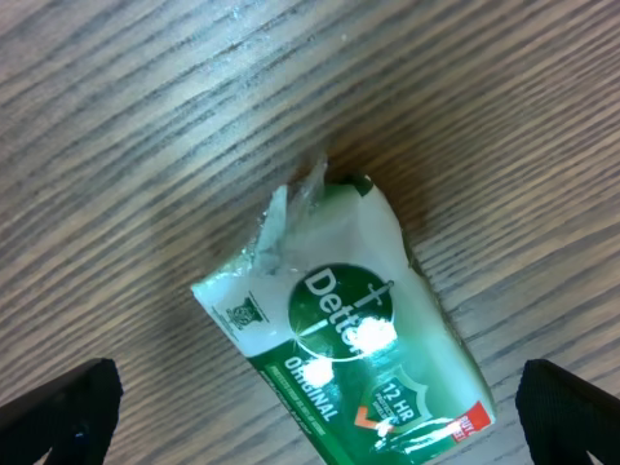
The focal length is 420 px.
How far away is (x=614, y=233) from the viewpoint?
0.441ft

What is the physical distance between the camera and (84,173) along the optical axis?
0.410 feet

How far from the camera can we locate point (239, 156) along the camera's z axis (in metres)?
0.12

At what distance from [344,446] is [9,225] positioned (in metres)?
0.12

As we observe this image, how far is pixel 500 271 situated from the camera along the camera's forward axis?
138 mm

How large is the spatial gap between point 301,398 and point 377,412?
0.02 metres

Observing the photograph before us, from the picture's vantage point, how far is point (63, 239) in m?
0.13

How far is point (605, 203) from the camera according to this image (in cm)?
13.1

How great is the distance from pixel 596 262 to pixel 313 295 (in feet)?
0.33

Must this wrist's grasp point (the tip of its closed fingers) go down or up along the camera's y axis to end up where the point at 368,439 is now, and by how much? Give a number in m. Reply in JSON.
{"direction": "down", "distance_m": 0.026}

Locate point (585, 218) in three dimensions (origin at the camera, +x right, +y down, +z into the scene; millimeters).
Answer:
(88, -4, 133)

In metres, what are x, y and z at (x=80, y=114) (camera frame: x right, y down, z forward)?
(-0.066, -0.034, 0.120)

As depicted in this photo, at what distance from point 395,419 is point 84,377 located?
8.3cm

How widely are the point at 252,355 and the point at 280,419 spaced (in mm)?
52

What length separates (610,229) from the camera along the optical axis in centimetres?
13.4

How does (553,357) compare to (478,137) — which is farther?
(553,357)

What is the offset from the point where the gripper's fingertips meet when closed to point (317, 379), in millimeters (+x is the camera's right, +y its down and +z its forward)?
(2, 6, 20)

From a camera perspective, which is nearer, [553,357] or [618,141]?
[618,141]

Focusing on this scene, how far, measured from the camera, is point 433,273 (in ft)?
0.45

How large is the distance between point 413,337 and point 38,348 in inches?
4.90

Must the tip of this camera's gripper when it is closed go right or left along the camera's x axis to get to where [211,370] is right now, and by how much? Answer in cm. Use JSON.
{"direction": "left", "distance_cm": 3.5}

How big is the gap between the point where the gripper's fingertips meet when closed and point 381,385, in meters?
0.03

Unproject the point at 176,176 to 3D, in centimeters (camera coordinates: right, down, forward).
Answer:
(-4.0, -1.7, 12.6)

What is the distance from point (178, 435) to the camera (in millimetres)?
154
